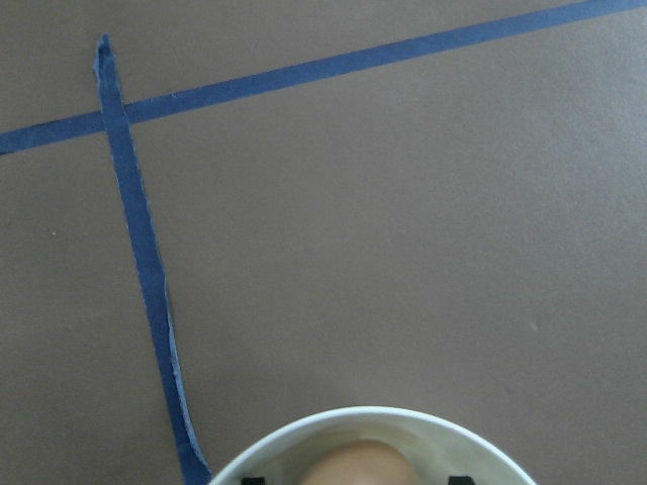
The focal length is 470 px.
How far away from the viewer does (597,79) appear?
225 millimetres

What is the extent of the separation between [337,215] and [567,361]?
4.34 inches

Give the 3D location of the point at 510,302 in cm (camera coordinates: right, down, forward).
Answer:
(7.6, 2.4, 19.4)

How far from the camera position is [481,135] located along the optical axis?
21.2 centimetres

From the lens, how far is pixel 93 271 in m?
0.184

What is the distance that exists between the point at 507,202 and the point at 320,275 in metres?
0.088

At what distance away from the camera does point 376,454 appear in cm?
15.3

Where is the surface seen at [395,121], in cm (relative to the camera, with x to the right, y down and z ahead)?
(3.2, -5.5, 21.1)

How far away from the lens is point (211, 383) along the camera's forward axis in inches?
6.95

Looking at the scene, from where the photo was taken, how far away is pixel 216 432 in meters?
0.172

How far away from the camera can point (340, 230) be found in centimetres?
19.6

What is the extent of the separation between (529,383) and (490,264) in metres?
0.049

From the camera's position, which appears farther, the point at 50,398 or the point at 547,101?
the point at 547,101

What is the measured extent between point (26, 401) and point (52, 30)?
0.521 ft

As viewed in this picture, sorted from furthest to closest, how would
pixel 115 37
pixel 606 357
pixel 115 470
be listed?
pixel 115 37, pixel 606 357, pixel 115 470

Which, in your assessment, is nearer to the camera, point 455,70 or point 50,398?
point 50,398

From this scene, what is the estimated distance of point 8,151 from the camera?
194 millimetres

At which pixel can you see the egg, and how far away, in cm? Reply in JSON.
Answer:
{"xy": [359, 463], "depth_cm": 14.8}
